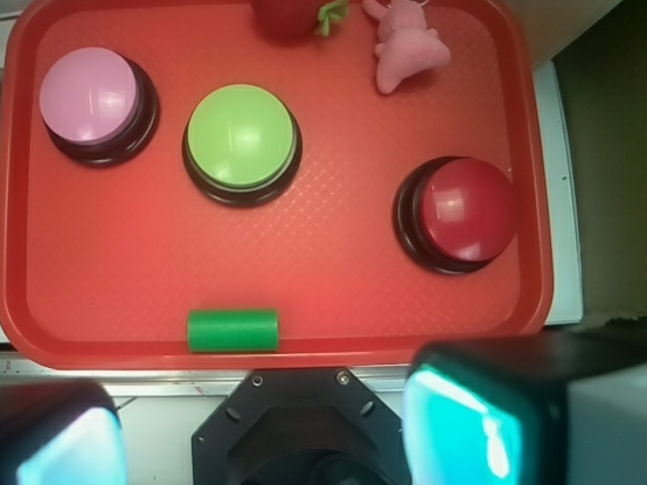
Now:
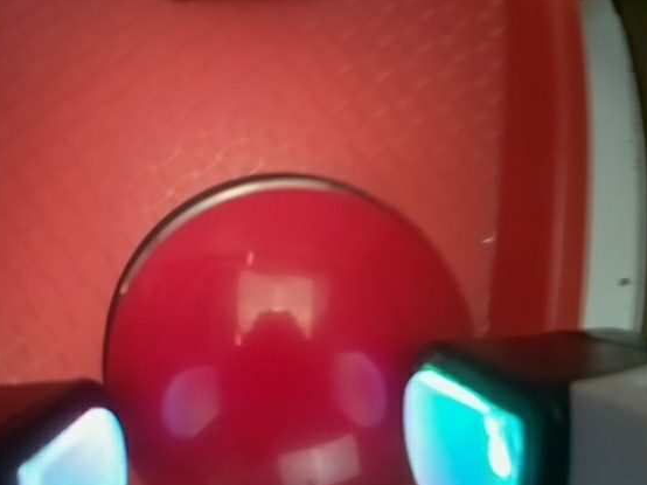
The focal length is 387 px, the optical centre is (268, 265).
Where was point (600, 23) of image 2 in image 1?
[541, 73]
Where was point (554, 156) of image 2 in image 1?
[526, 136]
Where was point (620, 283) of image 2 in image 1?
[562, 179]
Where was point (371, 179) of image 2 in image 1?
[464, 155]
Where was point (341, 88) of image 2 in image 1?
[447, 123]
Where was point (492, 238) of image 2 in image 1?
[510, 169]
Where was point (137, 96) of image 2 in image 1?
[377, 138]
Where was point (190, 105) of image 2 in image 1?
[397, 138]
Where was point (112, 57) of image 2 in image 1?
[365, 125]
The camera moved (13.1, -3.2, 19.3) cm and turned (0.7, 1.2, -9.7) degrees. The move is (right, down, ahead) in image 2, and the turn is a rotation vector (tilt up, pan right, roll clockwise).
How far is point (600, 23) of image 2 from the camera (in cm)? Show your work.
Same point in image 1: (541, 73)
Lens distortion: too large to triangulate
Depth by eye ≈ 12.0 cm
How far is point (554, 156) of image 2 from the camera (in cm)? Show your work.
Same point in image 1: (526, 136)
Lens distortion: too large to triangulate
Depth by eye ≈ 9.7 cm
